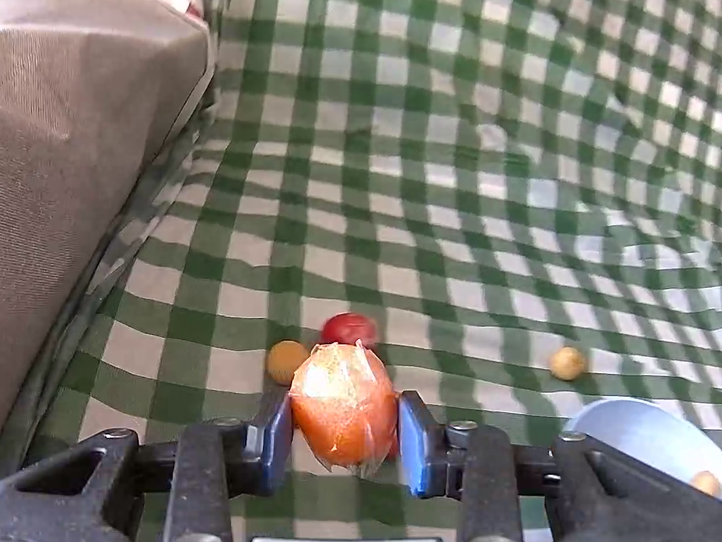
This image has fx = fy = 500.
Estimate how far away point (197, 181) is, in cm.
42.5
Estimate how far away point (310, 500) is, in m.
0.23
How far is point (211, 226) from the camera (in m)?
0.38
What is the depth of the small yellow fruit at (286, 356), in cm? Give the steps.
Actual size ~ 2.6 cm
Endpoints: (272, 379), (296, 342)
Size in pixels = sqrt((296 - 272)**2 + (379 - 342)**2) = 44 px
Distance from the camera = focal length * actual size / size in pixels = 500 * 2.6 / 44 = 29.5 cm
